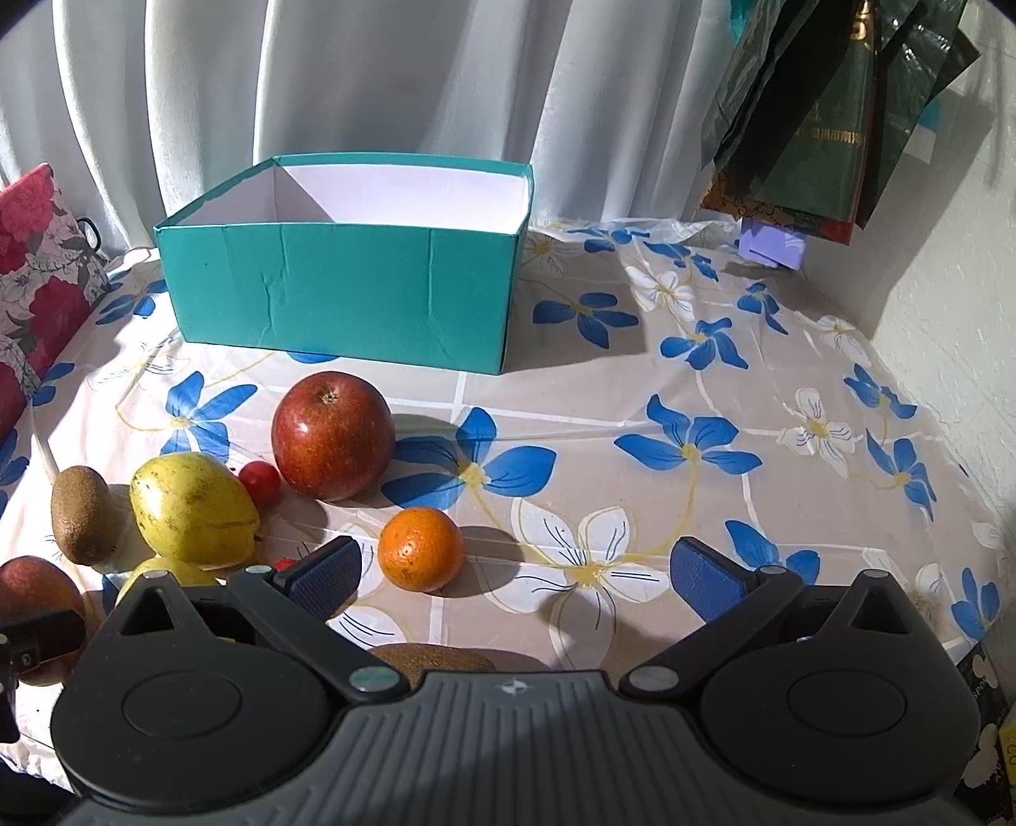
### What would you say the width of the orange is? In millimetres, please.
40 millimeters

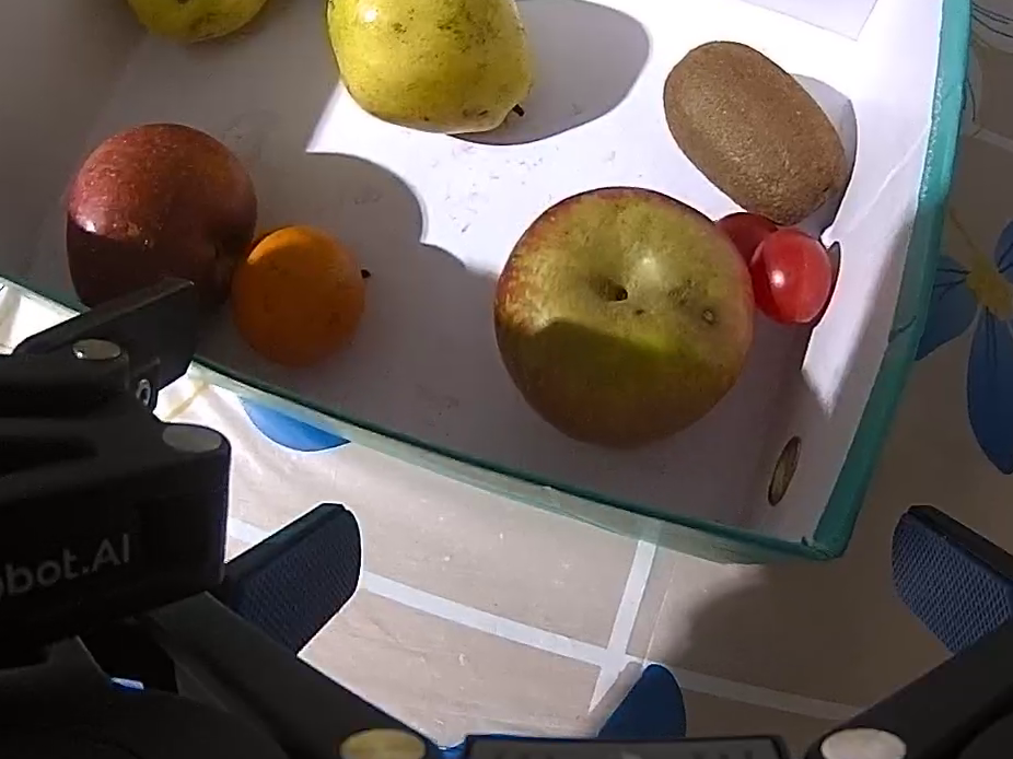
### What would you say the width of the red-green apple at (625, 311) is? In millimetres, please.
68 millimeters

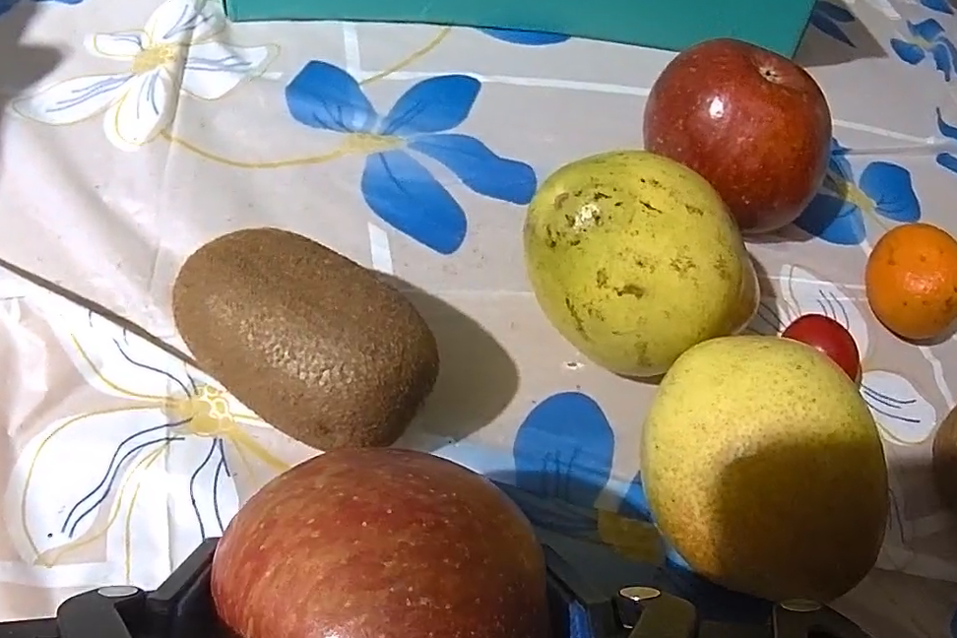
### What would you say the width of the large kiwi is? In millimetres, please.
43 millimeters

